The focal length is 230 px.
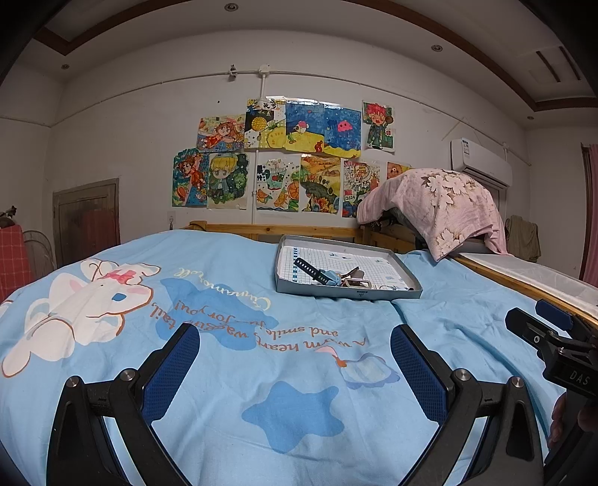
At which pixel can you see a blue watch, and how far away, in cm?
(320, 274), 45.8 cm

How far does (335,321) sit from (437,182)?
0.722 meters

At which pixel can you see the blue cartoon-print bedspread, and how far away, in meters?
[224,318], 0.333 meters

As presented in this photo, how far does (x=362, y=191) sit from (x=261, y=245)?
3.405 feet

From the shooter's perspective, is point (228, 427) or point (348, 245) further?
point (348, 245)

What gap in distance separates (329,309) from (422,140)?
1616 mm

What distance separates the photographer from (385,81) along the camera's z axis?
4.002ft

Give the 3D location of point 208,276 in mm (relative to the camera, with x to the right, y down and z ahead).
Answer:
(-168, 29, 422)

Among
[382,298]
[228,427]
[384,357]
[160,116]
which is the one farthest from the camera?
[160,116]

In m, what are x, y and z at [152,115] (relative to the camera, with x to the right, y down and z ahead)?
(-0.996, -1.007, 1.127)

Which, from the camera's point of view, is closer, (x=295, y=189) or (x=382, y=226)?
(x=382, y=226)

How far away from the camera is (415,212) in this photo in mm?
795

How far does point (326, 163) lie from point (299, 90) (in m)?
0.548

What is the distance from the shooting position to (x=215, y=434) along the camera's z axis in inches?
5.72

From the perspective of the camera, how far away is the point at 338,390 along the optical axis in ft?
0.656

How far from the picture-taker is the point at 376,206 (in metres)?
1.150

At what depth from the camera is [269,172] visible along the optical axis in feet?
4.367

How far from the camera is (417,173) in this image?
2.725ft

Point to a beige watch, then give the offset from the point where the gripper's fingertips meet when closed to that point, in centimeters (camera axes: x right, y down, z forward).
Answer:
(355, 282), offset (13.3, 1.2, 37.0)

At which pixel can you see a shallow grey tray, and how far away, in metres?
(385, 294), 0.481 metres

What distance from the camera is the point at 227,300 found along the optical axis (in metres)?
0.384
